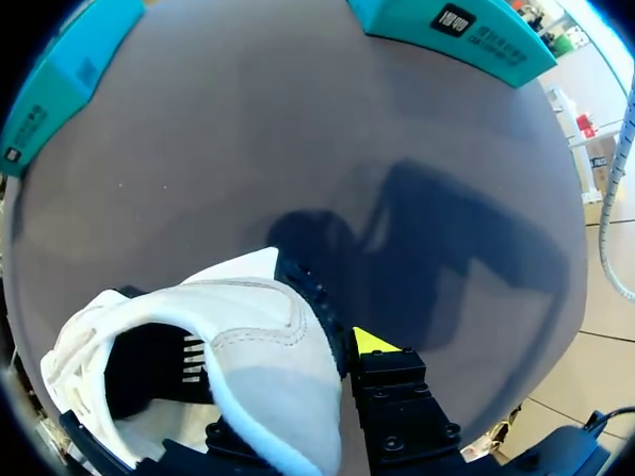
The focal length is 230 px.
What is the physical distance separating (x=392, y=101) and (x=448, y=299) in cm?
21.1

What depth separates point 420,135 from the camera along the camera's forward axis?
0.639 feet

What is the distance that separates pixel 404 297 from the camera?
0.182 meters

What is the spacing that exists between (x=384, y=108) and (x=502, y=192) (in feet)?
0.600

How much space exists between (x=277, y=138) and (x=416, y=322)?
204 millimetres

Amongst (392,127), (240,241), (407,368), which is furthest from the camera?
(392,127)

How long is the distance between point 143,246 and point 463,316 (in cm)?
32.0

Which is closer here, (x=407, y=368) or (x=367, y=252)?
(x=407, y=368)

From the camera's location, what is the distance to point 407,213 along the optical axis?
0.613 feet

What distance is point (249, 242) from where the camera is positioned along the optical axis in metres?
0.168

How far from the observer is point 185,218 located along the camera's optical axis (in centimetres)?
16.2

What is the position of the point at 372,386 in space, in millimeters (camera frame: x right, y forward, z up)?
(20, 71, -57)

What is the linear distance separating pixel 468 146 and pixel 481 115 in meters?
0.080

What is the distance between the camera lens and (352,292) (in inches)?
6.93

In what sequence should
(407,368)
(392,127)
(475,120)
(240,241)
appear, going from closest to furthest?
(407,368) < (240,241) < (392,127) < (475,120)

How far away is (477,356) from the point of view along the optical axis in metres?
0.191

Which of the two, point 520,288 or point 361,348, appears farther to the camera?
point 520,288

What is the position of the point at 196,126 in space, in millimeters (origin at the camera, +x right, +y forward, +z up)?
(-113, 166, 103)

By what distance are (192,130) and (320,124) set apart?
118 mm

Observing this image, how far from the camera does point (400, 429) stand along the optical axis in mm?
44

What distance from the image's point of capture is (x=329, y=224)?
0.177m

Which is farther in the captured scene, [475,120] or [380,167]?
[475,120]

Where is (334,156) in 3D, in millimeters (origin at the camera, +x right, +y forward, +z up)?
(13, 181, 69)
